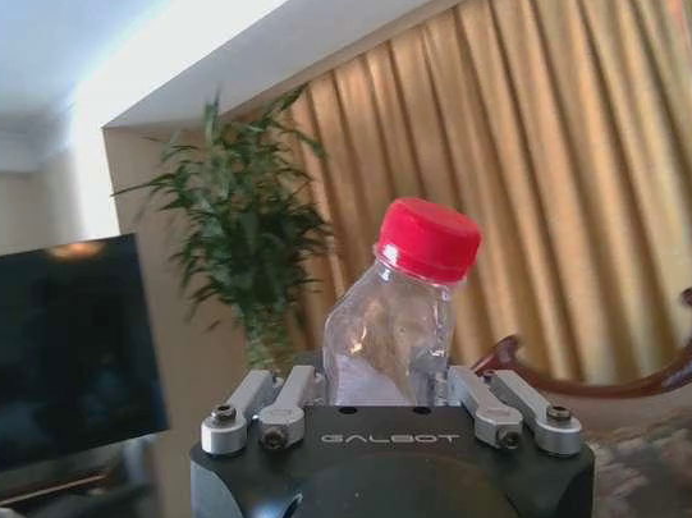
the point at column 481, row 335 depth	2.37 m
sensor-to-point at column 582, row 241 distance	2.05 m
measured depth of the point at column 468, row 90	2.30 m
